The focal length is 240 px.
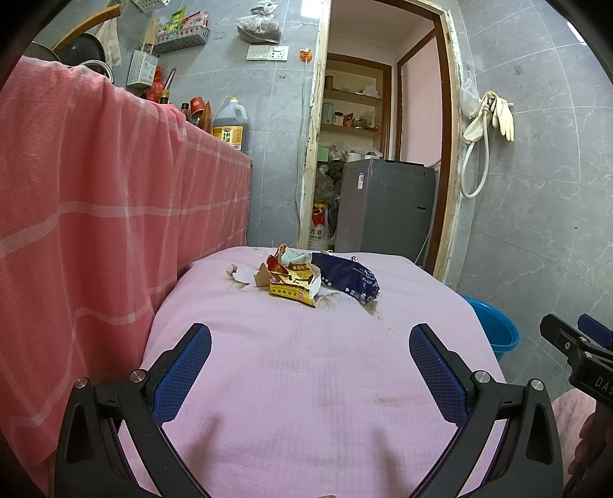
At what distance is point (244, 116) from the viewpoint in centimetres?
73.9

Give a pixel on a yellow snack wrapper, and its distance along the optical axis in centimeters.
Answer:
(293,285), 28.8 centimeters

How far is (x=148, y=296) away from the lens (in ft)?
0.765

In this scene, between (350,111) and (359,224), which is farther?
(350,111)

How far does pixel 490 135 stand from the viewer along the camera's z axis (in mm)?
750

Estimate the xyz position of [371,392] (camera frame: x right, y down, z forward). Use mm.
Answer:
(51, 108, 162)

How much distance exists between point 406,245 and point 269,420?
143.9cm

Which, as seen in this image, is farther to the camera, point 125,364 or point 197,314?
point 197,314

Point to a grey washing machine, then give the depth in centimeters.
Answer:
(387, 207), 131.3 centimeters

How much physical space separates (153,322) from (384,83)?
2.566 meters

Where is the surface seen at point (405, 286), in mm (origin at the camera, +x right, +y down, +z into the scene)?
(154, 45, 348)

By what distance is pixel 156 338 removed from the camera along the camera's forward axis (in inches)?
8.01

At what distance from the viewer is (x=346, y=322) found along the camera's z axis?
24.8 cm

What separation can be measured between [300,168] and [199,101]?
50.7 cm

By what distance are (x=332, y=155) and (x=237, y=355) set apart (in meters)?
2.027

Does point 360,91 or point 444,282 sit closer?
point 444,282

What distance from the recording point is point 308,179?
0.890 metres

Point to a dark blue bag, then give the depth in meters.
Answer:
(351, 278), 0.303 meters

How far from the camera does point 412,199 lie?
131.7 centimetres

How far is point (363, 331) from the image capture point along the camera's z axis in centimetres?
23.6

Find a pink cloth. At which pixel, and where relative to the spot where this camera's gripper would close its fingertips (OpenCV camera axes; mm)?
[307,364], offset (-1, 58, 61)
